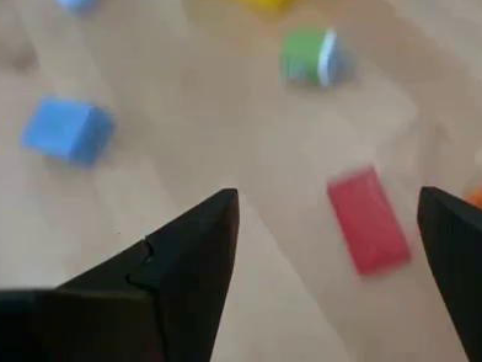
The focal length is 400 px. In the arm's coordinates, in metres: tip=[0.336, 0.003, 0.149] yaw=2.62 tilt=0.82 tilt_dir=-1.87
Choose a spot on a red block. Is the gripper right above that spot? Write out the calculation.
Red block: pixel (369, 221)
Where the gripper would land: (371, 270)
Offset right in the picture: about 0.001 m
Offset up in the picture: about 0.030 m
Picture right, in the arm's axes = (cos(yaw), sin(yaw)) = (cos(2.62), sin(2.62)) = (-0.867, 0.498)
Picture up, in the arm's axes = (-sin(yaw), cos(yaw)) = (-0.498, -0.867)
Move = offset right * picture right + offset up * picture up = 0.001 * (-0.867, 0.498) + 0.030 * (-0.498, -0.867) = (-0.016, -0.026) m
New position = tip + move = (0.336, 0.003) + (-0.016, -0.026) = (0.320, -0.023) m
Length of the move = sqrt((-0.016)^2 + (-0.026)^2) = 0.031 m
Lined up (within 0.02 m)? 0.031 >= 0.02, so no
